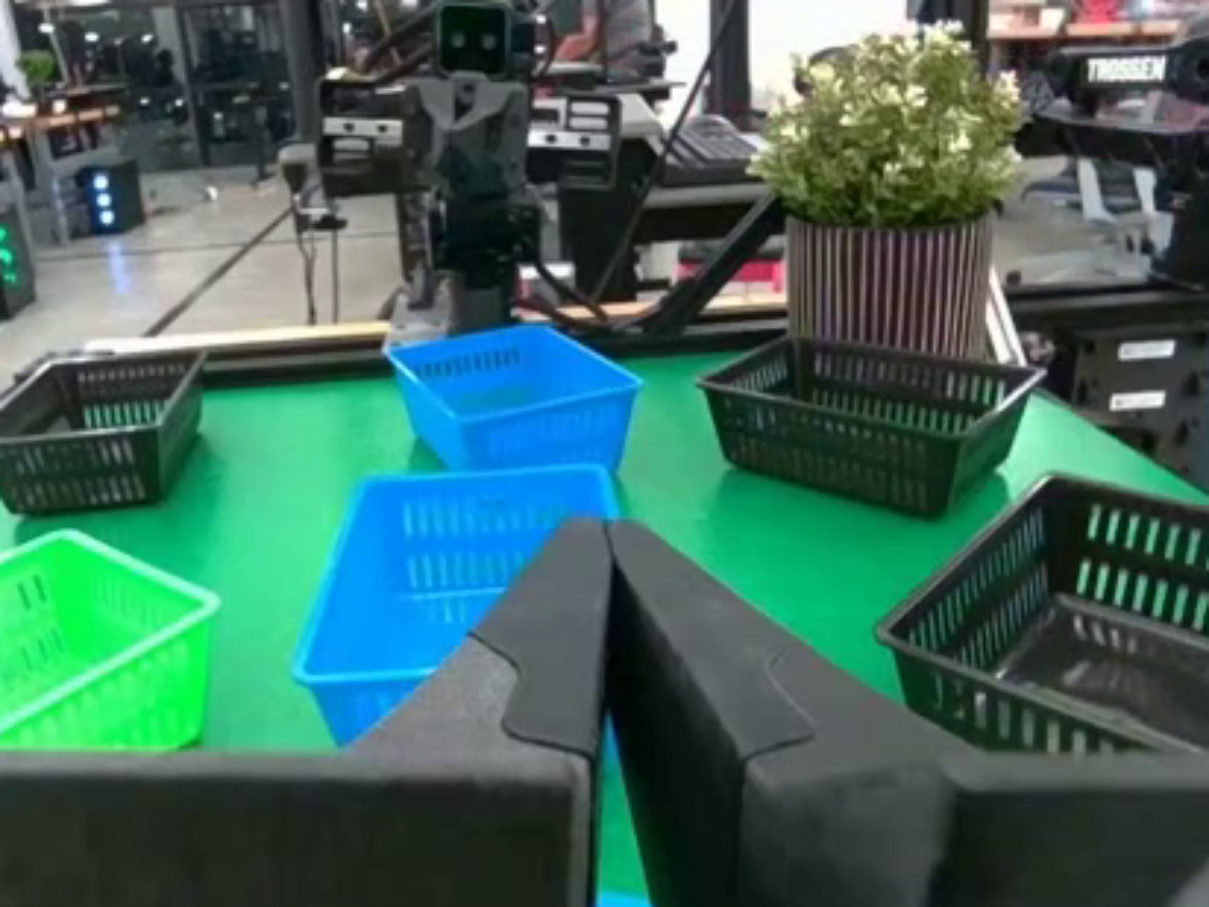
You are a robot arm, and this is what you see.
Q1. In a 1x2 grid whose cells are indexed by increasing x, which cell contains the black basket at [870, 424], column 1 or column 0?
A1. Column 1

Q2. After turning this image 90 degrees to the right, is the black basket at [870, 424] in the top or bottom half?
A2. Bottom

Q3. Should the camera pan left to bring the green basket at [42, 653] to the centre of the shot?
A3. Yes

